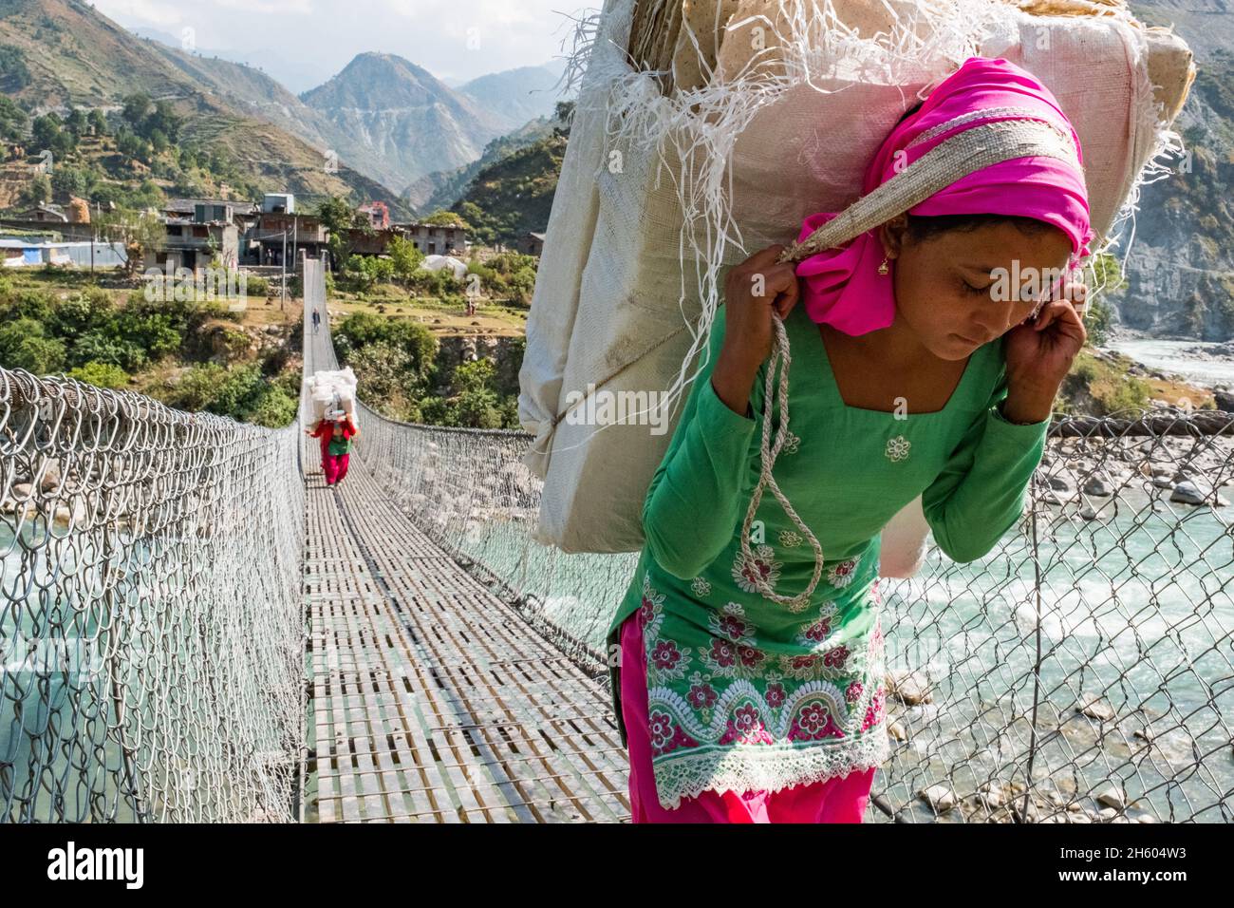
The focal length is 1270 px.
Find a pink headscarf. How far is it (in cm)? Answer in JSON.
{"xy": [976, 193], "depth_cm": 139.2}
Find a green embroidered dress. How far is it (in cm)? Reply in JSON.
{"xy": [846, 494], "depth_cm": 160.1}
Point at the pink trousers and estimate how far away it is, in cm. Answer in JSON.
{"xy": [728, 802], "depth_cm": 159.6}
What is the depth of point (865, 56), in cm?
159.8
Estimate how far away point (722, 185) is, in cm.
166.1
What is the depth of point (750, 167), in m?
1.64
